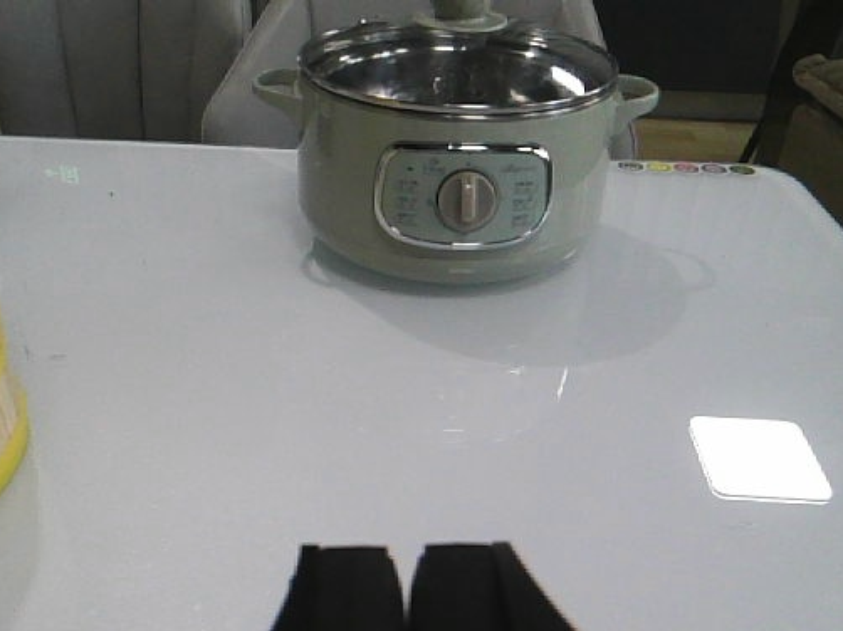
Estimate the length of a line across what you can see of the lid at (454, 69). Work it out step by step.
Actual size ≈ 23.2 cm
Opposite edges: (303, 69), (617, 69)
Size in pixels = 617 - 303 = 314 px
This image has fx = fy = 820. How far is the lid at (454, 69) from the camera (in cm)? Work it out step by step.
Depth = focal length * actual size / size in pixels = 820 * 23.2 / 314 = 60.6 cm
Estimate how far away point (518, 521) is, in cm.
43.2
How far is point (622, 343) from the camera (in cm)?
57.7
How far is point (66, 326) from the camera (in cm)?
57.6
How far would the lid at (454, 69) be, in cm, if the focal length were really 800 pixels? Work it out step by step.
Depth = focal length * actual size / size in pixels = 800 * 23.2 / 314 = 59.1 cm
